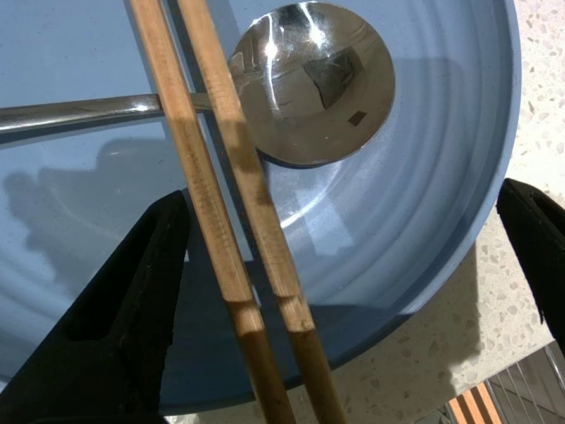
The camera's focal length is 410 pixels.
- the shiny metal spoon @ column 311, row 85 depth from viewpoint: 13 cm
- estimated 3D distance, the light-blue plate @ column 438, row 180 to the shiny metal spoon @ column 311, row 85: 5 cm
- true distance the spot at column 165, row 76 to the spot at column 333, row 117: 5 cm
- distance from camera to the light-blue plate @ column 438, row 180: 13 cm
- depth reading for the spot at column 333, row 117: 13 cm
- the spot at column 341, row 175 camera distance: 14 cm
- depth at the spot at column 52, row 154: 13 cm
